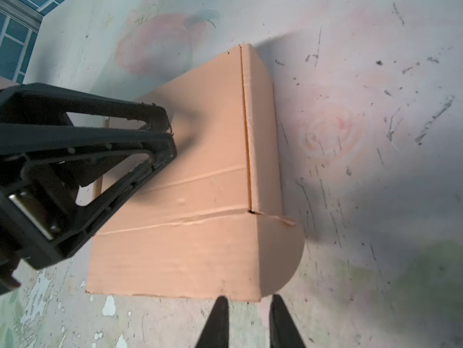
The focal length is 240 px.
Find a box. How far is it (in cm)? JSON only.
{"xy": [200, 237], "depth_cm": 13.7}
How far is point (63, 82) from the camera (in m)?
0.410
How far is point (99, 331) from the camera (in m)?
0.227
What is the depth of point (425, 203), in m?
0.121
